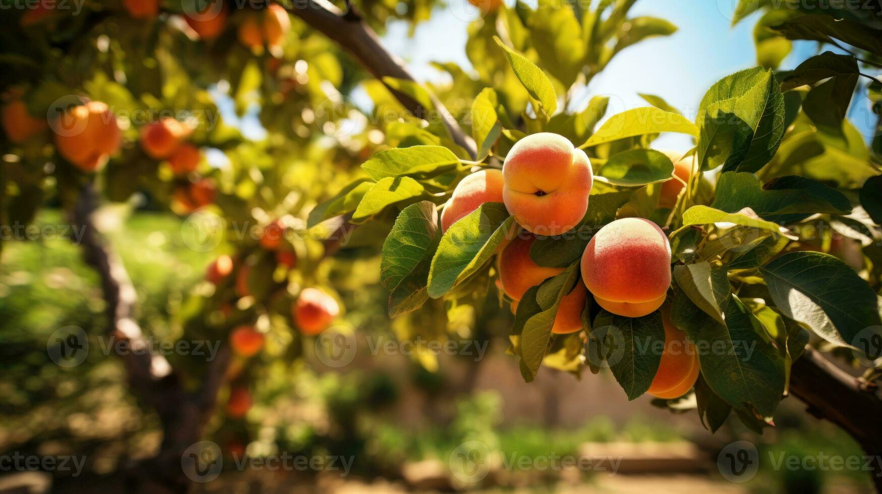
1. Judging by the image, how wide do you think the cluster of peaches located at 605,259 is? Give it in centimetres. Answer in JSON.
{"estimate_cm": 19.9}
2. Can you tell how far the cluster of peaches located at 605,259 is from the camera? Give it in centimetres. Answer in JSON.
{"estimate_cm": 38.4}
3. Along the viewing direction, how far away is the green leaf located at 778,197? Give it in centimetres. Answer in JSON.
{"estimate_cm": 38.5}
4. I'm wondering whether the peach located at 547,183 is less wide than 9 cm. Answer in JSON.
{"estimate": true}
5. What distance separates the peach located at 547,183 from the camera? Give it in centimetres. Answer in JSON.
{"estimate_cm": 39.7}
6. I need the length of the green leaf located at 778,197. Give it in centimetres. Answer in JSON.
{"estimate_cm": 9.0}
